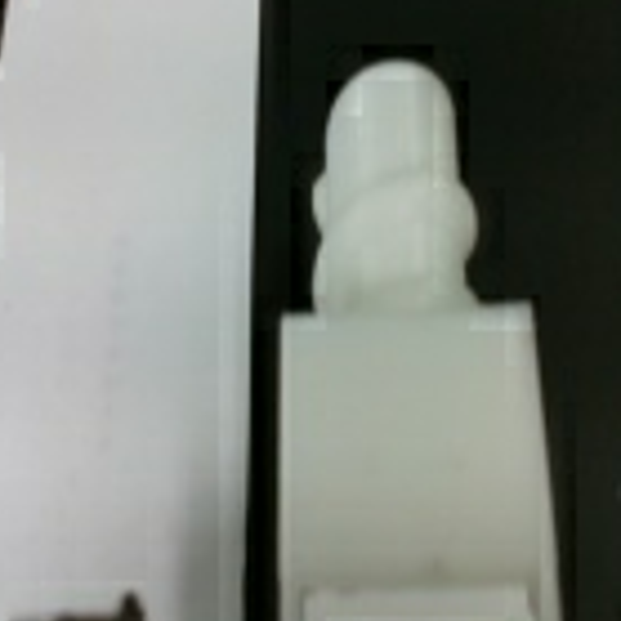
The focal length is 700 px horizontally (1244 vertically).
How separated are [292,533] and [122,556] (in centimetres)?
4.1

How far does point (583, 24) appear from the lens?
130 millimetres

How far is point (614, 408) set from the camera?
0.11 m

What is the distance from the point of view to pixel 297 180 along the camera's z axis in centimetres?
12.5

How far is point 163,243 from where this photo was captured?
0.405 feet

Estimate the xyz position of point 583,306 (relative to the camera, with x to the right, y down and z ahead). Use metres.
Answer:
(0.045, 0.000, 0.116)

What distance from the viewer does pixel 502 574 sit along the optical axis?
0.08 metres

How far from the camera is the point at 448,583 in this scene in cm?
7.7

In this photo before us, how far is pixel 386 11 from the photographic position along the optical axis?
5.26 inches

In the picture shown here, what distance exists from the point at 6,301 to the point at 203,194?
0.113 ft

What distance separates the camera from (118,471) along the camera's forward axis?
11.3 centimetres

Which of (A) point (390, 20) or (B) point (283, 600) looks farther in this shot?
(A) point (390, 20)

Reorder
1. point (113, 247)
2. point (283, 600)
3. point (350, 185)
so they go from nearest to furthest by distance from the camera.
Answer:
point (283, 600)
point (350, 185)
point (113, 247)

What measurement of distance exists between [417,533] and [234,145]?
0.06 metres

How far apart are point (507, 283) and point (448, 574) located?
48 mm

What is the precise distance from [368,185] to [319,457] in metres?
0.03

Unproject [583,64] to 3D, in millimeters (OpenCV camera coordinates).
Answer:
(50, -25, 128)

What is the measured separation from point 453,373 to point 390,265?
0.043 feet

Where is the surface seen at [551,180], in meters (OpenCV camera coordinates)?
(0.042, -0.013, 0.122)

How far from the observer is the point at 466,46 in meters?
0.13

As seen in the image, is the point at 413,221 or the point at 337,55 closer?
the point at 413,221

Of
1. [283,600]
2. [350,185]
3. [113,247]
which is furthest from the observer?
[113,247]

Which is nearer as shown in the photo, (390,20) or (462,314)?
(462,314)
